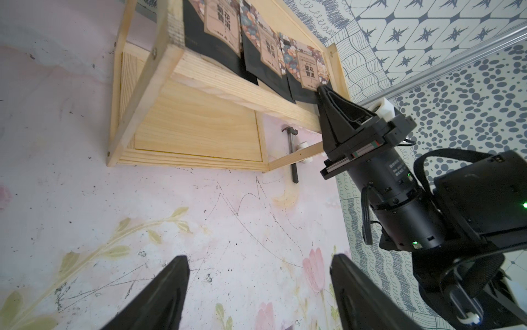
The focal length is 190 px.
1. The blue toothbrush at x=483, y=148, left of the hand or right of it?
No blue toothbrush in view.
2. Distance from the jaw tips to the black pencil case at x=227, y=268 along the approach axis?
Not visible.
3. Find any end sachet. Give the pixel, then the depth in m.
x=310, y=66, 0.261 m
